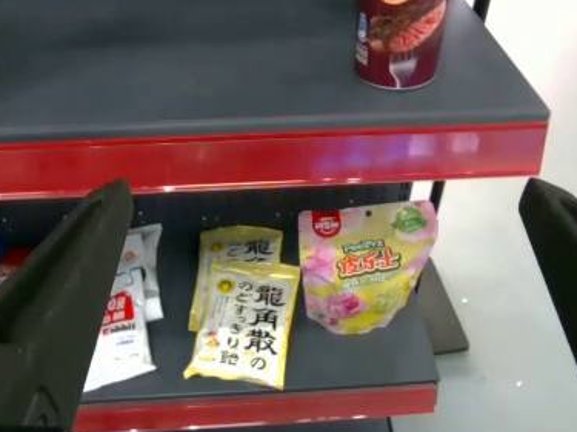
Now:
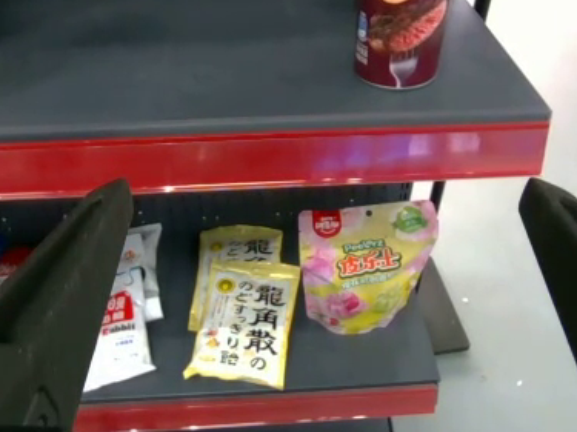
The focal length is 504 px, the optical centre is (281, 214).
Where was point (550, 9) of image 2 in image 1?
[549, 11]
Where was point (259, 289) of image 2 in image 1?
[259, 290]
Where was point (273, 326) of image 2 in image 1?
[273, 326]
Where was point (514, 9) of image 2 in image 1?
[514, 10]
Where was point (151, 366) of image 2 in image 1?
[151, 366]
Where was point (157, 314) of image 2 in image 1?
[157, 314]
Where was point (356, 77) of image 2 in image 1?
[355, 78]
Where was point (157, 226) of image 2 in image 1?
[157, 227]
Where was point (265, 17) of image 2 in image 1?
[265, 18]
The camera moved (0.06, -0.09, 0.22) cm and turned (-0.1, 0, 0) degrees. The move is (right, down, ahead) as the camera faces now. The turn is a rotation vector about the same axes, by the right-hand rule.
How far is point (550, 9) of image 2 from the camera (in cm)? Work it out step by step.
Same point in image 1: (549, 11)
Lens distortion: small
Without the rotation = (549, 11) rotated by (0.1, 0, 0) degrees = (549, 10)
Parallax in x = 549 − 550 = -1 px, too small to triangulate
Estimated depth ≈ 261.0 cm
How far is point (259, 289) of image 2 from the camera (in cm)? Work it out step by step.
Same point in image 1: (259, 290)
Lens distortion: small
Without the rotation = (259, 290) rotated by (0.1, 0, 0) degrees = (259, 289)
Parallax in x = 259 − 259 = 0 px, too small to triangulate
Estimated depth ≈ 76.7 cm
